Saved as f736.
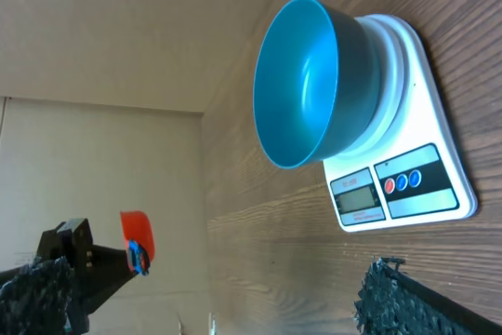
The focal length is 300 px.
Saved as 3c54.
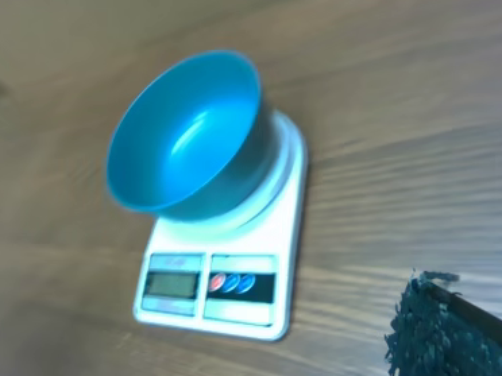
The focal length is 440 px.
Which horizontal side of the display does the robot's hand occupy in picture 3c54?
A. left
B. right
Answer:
B.
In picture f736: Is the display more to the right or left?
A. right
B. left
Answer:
A.
